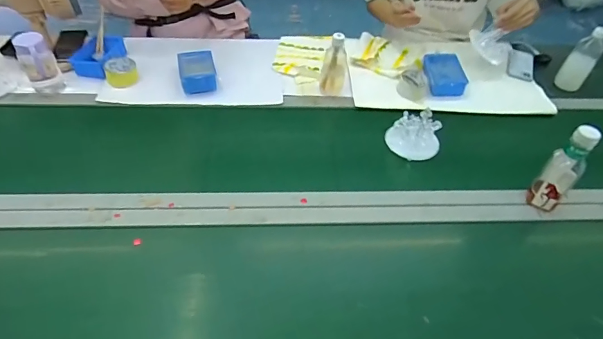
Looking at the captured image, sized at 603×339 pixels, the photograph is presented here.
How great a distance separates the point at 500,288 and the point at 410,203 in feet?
0.828

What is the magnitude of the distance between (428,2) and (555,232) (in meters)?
0.855

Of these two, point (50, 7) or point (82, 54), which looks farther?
point (82, 54)

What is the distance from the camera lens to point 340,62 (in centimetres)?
109.0

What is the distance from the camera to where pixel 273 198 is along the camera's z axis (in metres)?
0.869

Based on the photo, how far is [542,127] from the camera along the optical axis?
45.95 inches

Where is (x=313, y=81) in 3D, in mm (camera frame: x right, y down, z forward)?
(34, -255, 1167)

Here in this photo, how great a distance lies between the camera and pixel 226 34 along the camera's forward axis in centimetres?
138.7

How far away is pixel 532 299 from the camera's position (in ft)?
2.650

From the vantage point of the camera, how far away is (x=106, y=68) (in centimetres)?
111.0

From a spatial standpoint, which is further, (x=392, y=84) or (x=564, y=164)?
(x=392, y=84)

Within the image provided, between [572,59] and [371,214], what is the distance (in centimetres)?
89.7

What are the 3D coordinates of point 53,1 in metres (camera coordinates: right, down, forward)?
(-0.639, -0.433, 1.028)

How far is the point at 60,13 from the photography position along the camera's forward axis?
3.430 ft

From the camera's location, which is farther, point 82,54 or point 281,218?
point 82,54

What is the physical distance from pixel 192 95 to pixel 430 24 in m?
0.908

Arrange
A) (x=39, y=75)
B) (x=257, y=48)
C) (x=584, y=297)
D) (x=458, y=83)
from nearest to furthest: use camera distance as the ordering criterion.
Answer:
(x=584, y=297) → (x=39, y=75) → (x=458, y=83) → (x=257, y=48)

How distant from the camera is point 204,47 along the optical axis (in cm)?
119.3

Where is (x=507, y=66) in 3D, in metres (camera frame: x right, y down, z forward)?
(0.671, -0.338, 1.308)

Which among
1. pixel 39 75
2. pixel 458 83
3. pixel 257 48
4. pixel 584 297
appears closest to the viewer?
pixel 584 297

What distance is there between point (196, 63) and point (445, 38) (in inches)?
36.06

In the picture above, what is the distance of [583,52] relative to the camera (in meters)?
1.203

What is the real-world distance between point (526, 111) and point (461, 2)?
46.5cm
